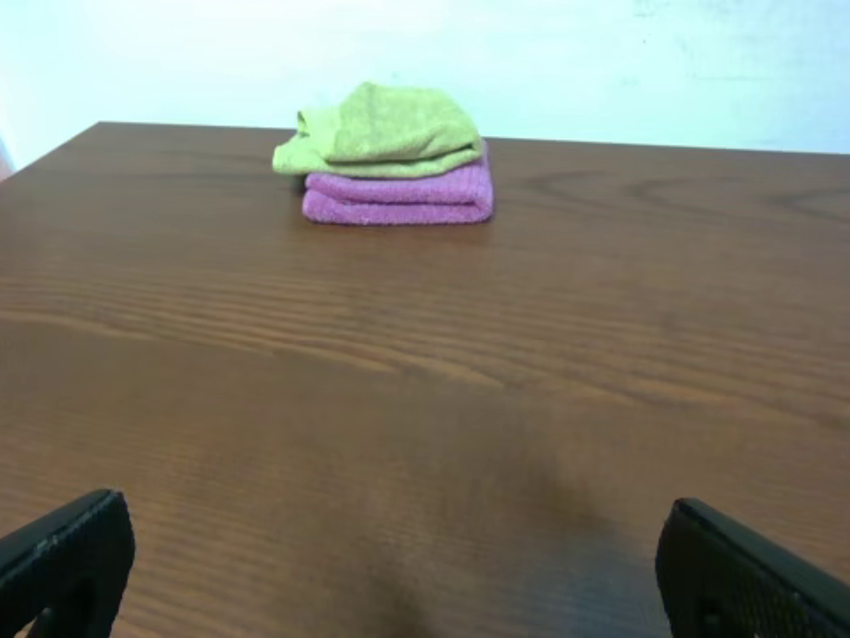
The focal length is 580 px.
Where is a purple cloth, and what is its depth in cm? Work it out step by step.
Pixel: (447, 197)
Opposite edges: (303, 209), (491, 186)
Apparent span = √((491 - 303)² + (209 - 186)²) = 189 px
Real span ≈ 14.8 cm
Depth = focal length · real span / apparent span = 580 · 14.8 / 189 = 45.4 cm
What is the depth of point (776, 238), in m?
0.417
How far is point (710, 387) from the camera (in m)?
0.311
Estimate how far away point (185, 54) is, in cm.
62.7
